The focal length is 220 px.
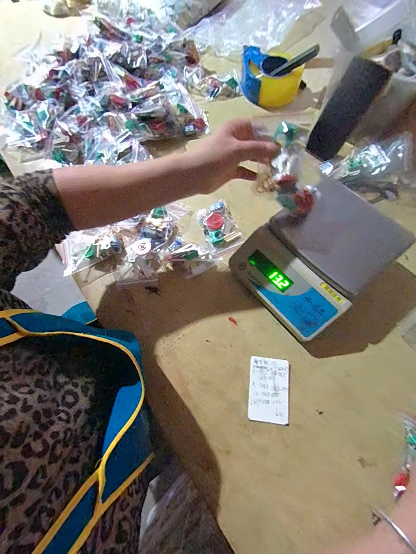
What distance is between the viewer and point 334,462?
12.22 inches

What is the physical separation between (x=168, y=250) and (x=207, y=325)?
0.161 metres

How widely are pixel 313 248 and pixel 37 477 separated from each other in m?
0.400

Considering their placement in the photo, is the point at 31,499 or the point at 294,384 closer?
the point at 31,499

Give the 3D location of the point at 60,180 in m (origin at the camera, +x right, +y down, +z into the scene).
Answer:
(-0.192, -0.126, 0.289)

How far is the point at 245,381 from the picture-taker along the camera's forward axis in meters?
0.353

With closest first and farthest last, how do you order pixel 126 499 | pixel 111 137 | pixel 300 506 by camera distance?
pixel 126 499, pixel 300 506, pixel 111 137

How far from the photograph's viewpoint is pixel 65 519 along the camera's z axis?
171mm

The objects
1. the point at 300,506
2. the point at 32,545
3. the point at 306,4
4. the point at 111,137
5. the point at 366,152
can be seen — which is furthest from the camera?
the point at 306,4

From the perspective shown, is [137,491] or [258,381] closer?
[137,491]

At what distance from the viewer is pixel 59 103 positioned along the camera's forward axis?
54.9cm

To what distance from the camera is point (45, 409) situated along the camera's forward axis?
200 millimetres

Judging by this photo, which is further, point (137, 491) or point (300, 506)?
point (300, 506)

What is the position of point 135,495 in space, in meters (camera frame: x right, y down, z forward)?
(-0.080, 0.239, 0.244)

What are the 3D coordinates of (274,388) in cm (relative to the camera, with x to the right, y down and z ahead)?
(10.4, 17.5, 34.7)

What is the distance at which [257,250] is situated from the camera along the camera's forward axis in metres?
0.387

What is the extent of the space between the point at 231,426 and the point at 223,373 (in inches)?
2.96

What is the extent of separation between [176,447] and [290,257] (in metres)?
0.345

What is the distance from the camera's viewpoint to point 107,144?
50.9 cm

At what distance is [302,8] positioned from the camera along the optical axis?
0.685m

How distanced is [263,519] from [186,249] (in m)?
0.412

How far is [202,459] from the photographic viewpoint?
0.329 m

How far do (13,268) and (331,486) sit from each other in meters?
0.489
